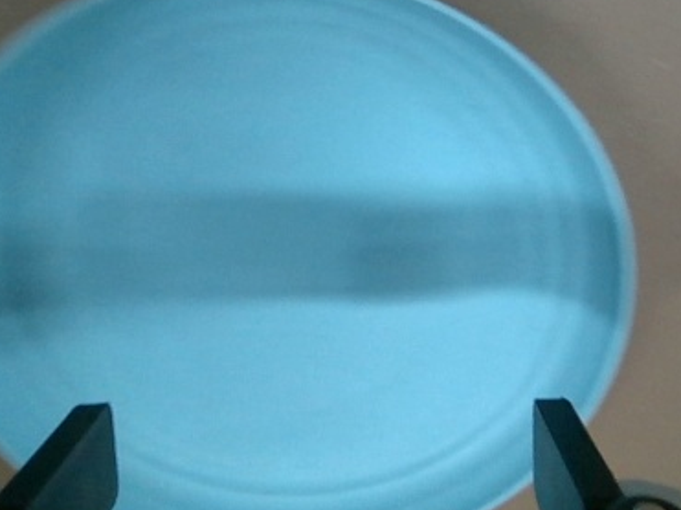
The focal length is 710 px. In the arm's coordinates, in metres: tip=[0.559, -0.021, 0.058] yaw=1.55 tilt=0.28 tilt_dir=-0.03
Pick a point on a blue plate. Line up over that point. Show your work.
Blue plate: at (268, 208)
Spot straight below the gripper: (336, 271)
Gap right in the picture ≈ -0.019 m
Gap up in the picture ≈ 0.022 m
Picture right, in the arm's axes = (cos(yaw), sin(yaw)) = (cos(1.55), sin(1.55)) = (0.021, 1.000)
Picture up, in the arm's axes = (-sin(yaw), cos(yaw)) = (-1.000, 0.021)
Move = gap right × picture right + gap up × picture up = -0.019 × (0.021, 1.000) + 0.022 × (-1.000, 0.021) = (-0.022, -0.019) m
New position = tip + move = (0.559, -0.021) + (-0.022, -0.019) = (0.537, -0.040) m
Length of the move = √((-0.022)² + (-0.019)²) = 0.029 m
Lined up before moving (within 0.02 m)? 0.029 ≥ 0.02, so no
